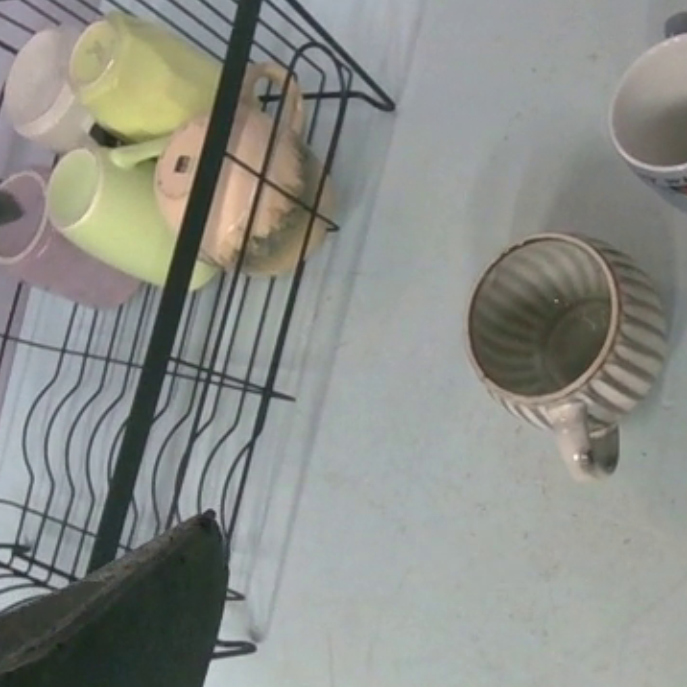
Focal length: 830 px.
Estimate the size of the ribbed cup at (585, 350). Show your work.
True size ≈ 10.5 cm
Edges: (494, 262), (640, 404)
Apparent size = √((640 - 494)² + (404 - 262)²) = 204 px
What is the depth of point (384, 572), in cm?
52.1
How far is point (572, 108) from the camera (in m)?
0.508
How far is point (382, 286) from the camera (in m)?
0.557
